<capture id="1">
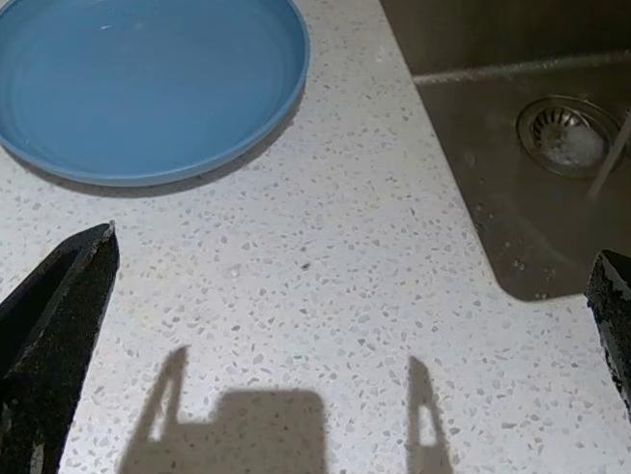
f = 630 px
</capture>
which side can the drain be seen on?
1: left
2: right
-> 2
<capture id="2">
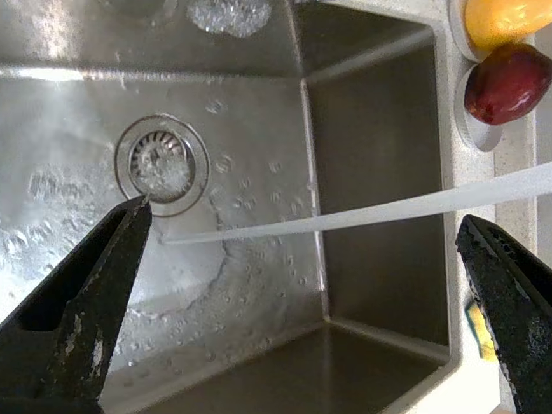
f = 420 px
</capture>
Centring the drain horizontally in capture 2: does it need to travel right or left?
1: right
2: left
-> 1
